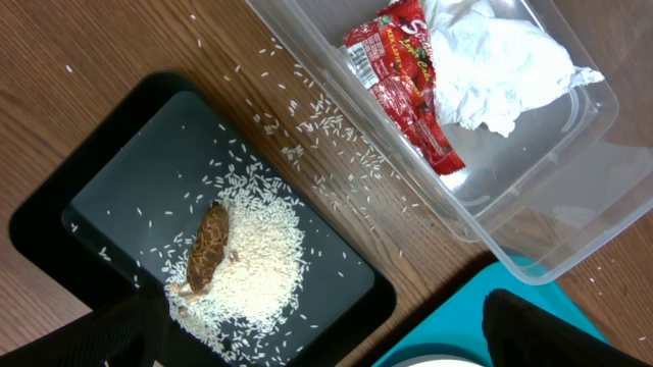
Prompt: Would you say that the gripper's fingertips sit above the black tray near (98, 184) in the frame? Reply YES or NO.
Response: NO

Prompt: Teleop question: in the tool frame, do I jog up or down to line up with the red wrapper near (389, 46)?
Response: up

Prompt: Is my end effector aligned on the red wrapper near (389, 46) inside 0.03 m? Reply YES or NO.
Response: NO

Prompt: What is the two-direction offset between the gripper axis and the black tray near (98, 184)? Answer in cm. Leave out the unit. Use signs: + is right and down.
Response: [-19.7, 5.1]

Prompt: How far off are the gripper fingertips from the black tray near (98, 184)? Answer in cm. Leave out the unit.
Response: 27.3

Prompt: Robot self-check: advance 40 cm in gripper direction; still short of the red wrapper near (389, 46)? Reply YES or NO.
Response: NO

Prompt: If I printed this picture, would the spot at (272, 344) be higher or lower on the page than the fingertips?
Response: lower

